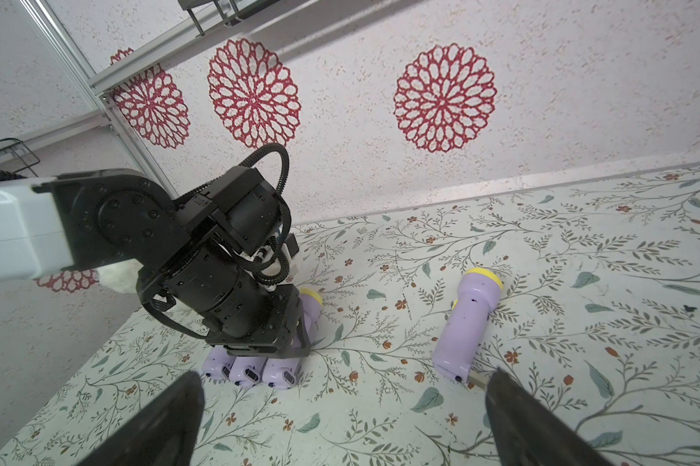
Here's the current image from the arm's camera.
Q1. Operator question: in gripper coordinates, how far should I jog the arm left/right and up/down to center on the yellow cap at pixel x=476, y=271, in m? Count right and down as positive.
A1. +0.155, +0.113

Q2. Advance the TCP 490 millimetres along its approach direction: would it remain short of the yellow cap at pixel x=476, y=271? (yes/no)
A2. no

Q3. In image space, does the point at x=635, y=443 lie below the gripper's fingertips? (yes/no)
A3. yes

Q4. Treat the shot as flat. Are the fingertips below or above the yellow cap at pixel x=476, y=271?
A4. below

